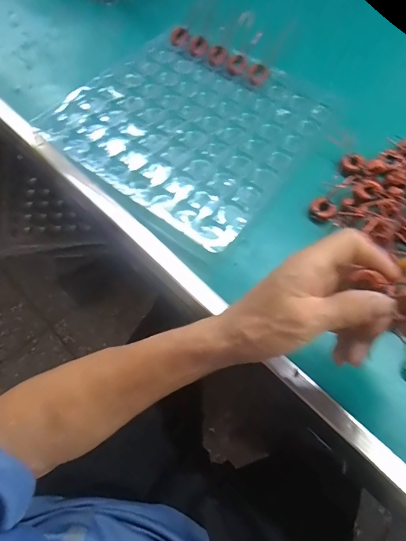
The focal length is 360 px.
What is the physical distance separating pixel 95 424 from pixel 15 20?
2.064ft

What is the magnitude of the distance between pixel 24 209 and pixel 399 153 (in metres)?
0.767

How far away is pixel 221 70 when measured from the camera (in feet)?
1.634

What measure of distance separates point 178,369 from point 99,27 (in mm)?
591

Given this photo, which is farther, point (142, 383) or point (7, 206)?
point (7, 206)

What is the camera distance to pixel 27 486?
274 mm

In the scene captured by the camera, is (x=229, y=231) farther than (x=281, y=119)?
No

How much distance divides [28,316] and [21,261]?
17.5 cm

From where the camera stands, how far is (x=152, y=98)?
47.7 cm

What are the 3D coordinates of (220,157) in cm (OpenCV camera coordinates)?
(2.1, -13.4, 42.9)

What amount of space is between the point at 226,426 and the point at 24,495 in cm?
77.1

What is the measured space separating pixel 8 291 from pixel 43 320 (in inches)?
6.32

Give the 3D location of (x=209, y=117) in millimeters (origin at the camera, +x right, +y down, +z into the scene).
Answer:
(8, -195, 457)

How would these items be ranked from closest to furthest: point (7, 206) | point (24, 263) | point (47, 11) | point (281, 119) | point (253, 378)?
point (281, 119) < point (47, 11) < point (7, 206) < point (253, 378) < point (24, 263)

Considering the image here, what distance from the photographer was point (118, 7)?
1.967 feet

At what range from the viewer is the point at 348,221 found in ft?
1.286

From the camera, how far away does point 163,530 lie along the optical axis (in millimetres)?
351

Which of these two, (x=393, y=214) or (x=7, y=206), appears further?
(x=7, y=206)

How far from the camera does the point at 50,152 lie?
42.8cm

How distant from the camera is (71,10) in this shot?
60.2 cm

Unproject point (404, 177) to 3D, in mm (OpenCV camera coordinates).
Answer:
(225, -103, 401)

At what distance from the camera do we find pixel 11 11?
0.582 metres

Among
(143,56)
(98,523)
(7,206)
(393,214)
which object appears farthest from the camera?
(7,206)
